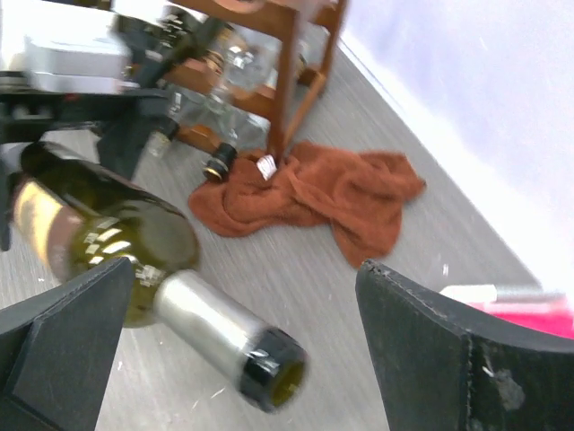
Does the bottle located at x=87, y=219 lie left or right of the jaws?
left
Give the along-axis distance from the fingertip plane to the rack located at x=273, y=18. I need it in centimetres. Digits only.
29.1
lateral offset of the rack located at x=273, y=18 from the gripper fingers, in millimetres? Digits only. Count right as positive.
27
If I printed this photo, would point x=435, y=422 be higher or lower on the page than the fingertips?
Lower
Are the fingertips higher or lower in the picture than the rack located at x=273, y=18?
Lower
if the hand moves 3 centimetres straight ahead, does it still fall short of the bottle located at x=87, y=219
Yes
